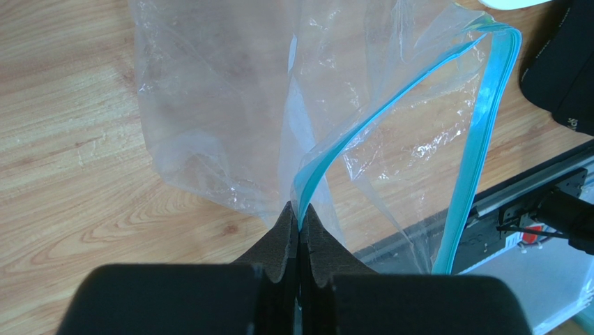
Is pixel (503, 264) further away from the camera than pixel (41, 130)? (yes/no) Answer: Yes
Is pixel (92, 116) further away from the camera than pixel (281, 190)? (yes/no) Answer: No
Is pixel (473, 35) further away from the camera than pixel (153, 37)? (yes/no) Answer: Yes
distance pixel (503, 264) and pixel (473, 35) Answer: 46.7 cm
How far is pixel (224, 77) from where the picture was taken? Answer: 26.0 cm
